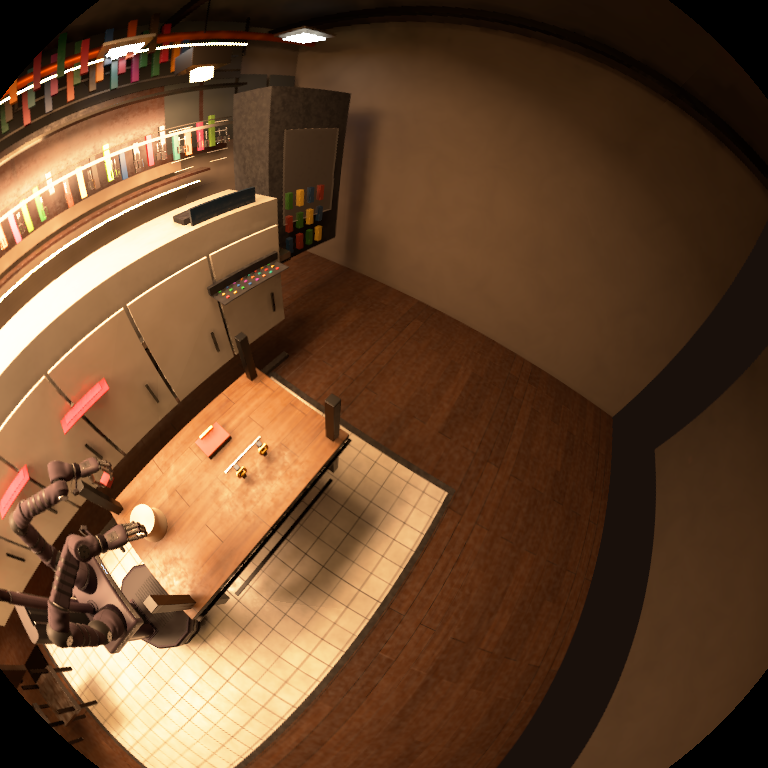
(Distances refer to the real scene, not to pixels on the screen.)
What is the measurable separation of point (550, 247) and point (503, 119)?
1.372m

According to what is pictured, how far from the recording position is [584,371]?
9.574 feet

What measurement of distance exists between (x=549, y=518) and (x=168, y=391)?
10.444ft

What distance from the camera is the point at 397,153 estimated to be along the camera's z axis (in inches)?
97.02

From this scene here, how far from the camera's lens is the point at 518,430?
2638 millimetres

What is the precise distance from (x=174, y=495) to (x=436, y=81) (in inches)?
152.41

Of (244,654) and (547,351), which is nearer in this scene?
(244,654)

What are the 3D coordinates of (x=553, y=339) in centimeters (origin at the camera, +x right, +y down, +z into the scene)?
(198.2, -52.0, 294.3)

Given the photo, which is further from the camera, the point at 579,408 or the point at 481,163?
the point at 579,408

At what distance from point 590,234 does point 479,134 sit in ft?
4.703

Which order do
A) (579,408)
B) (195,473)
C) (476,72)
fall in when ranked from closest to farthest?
(195,473) < (476,72) < (579,408)

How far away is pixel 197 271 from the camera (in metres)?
1.333

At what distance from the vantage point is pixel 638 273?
188.9 cm

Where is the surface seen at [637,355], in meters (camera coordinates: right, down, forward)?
(2.864, -0.322, 2.356)

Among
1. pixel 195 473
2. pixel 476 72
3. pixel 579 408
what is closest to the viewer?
pixel 195 473

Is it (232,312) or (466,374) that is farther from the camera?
(466,374)

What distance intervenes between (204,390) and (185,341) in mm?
1009

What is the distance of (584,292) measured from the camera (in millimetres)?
2390

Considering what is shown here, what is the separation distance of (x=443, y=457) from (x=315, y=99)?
10.463 feet

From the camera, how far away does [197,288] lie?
1.398m

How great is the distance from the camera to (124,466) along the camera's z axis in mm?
1726

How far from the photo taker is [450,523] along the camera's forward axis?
2000 millimetres

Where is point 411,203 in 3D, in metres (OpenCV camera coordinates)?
(0.313, -2.055, 2.829)
